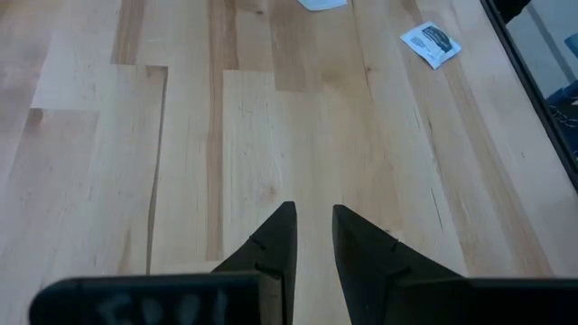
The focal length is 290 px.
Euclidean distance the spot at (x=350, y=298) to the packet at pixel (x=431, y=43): 309 mm
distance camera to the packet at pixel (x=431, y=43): 309 mm
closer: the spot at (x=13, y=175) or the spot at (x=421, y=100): the spot at (x=13, y=175)
